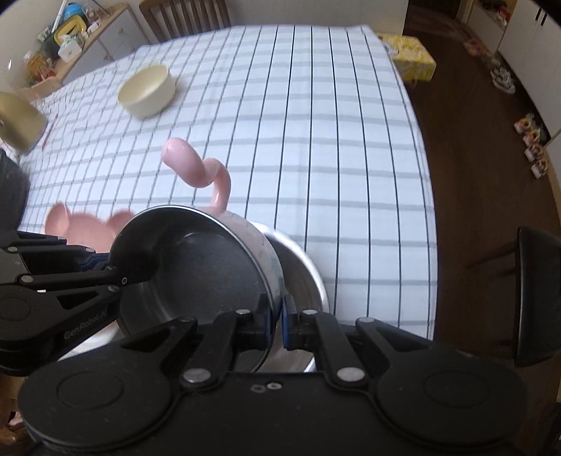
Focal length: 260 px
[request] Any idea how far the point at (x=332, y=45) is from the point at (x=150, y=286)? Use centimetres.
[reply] 52.6 cm
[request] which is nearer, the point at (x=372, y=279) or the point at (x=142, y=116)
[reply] the point at (x=372, y=279)
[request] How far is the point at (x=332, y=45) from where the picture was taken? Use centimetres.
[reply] 40.9 cm
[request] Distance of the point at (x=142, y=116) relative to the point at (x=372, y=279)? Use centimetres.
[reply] 46.1 cm
